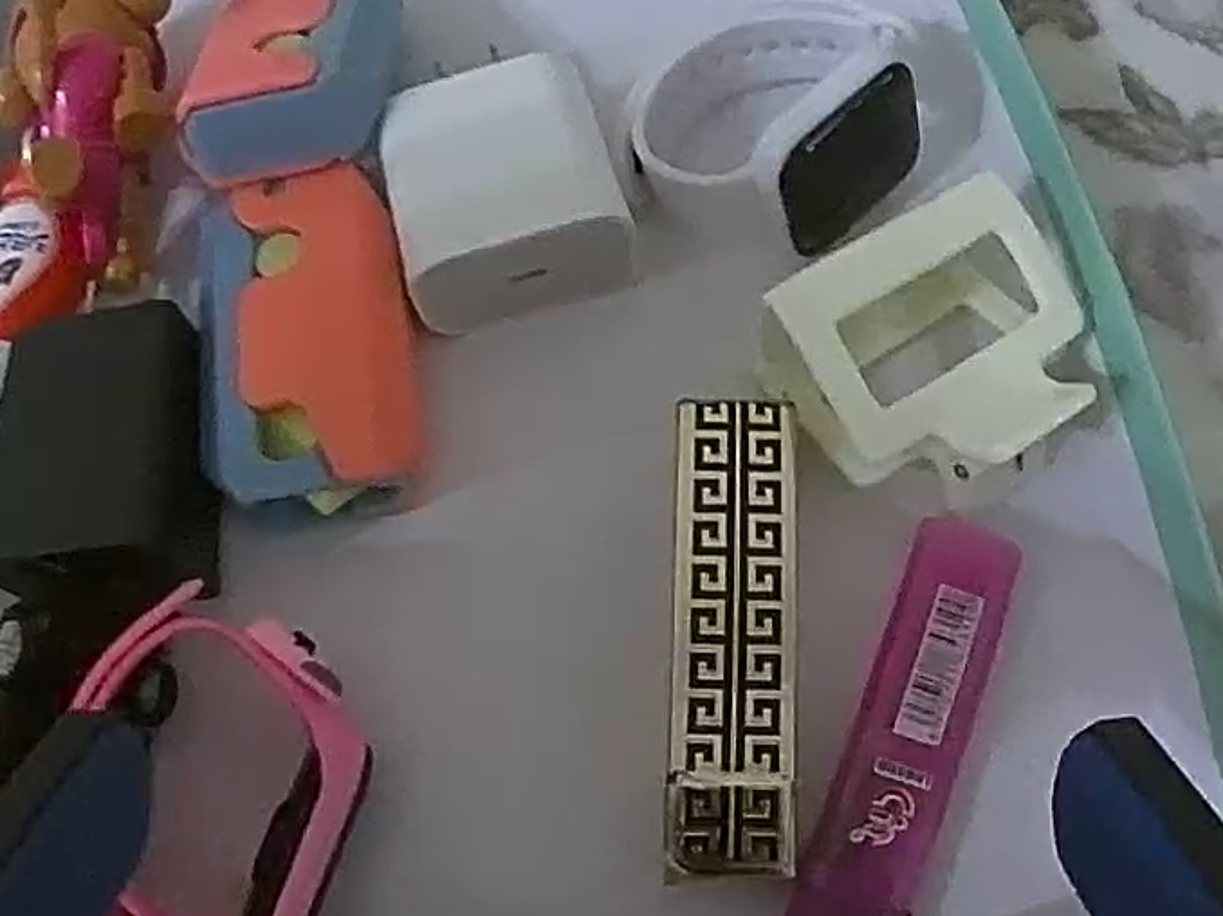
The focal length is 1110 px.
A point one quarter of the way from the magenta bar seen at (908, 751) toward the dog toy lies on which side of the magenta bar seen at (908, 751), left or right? left
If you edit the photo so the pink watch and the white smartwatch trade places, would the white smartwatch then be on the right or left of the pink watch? left
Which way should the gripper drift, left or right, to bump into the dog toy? left
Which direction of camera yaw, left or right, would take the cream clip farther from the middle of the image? left
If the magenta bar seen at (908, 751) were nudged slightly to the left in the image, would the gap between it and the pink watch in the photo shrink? yes
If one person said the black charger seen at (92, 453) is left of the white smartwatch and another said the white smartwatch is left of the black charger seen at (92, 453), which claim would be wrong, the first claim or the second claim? the second claim
